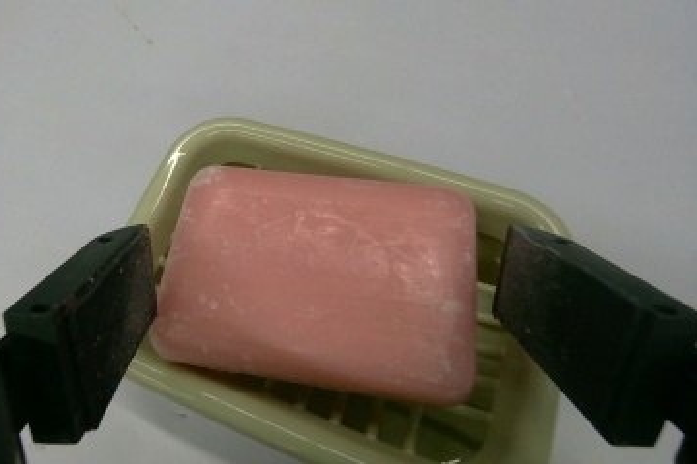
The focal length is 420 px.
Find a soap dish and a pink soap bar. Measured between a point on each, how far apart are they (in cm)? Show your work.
Soap dish: at (328, 426), depth ≈ 10.1 cm
Pink soap bar: at (316, 290), depth ≈ 9.8 cm
Offset across the image ≈ 3.3 cm
Depth offset = 10.1 - 9.8 = 0.3 cm
Distance = sqrt(offset across the image^2 + depth offset^2) = sqrt(3.3^2 + 0.3^2) = 3.3 cm
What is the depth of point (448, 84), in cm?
17.2
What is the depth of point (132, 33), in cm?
20.5
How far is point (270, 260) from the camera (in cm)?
10.2
